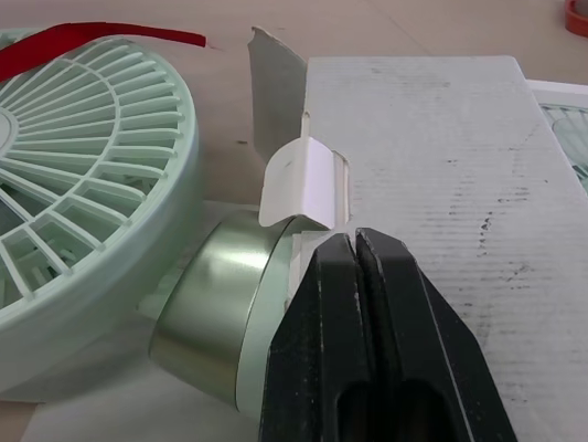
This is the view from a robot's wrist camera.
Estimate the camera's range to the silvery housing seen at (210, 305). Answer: I'd estimate 12cm.
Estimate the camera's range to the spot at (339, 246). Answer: I'd estimate 9cm.
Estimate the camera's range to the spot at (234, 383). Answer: I'd estimate 12cm.
